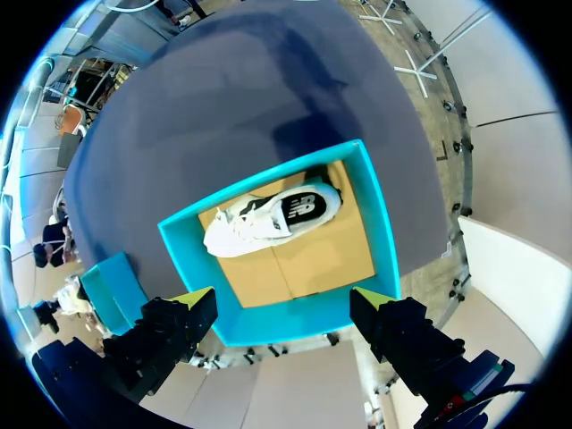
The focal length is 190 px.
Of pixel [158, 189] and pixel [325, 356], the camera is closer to pixel [158, 189].
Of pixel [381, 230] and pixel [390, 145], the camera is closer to pixel [381, 230].
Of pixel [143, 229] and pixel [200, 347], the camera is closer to pixel [143, 229].
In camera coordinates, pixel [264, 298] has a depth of 45 centimeters.
